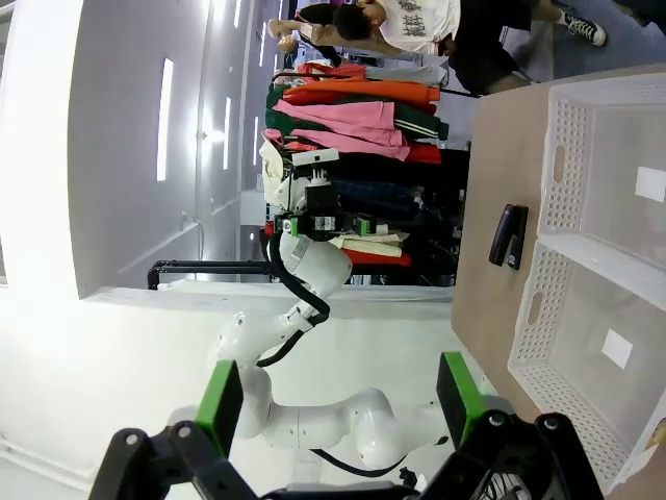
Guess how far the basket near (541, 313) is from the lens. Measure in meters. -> Approx. 0.505 m.
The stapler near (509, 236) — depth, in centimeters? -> Approx. 63.2 cm.
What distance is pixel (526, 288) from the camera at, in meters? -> Approx. 0.500 m.
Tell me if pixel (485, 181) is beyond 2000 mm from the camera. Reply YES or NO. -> NO.
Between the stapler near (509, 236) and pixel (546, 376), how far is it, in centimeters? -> Approx. 25.8 cm.
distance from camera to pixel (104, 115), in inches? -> Approx. 74.1 in.
